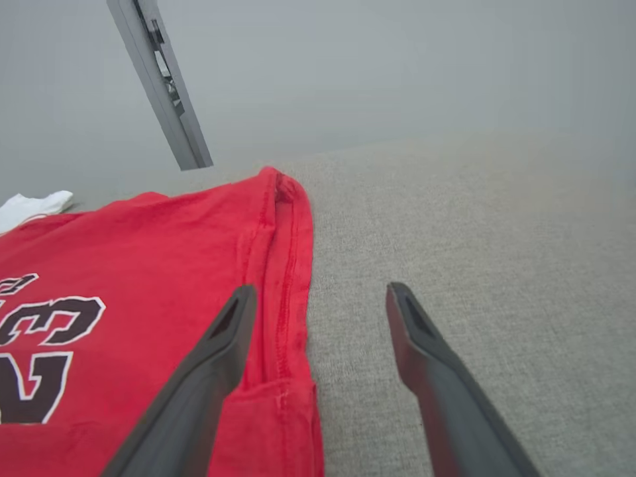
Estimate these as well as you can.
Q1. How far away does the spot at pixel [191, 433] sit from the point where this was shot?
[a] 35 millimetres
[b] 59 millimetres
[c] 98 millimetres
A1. [b] 59 millimetres

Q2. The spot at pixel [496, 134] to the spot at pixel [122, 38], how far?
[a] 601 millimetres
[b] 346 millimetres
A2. [a] 601 millimetres

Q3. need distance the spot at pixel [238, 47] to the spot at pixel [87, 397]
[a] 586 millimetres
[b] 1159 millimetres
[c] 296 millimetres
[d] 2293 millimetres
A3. [a] 586 millimetres

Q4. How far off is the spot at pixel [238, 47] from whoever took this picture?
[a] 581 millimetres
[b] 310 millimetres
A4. [a] 581 millimetres

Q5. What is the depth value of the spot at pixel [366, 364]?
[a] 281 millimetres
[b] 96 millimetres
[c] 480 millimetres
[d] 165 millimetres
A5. [d] 165 millimetres

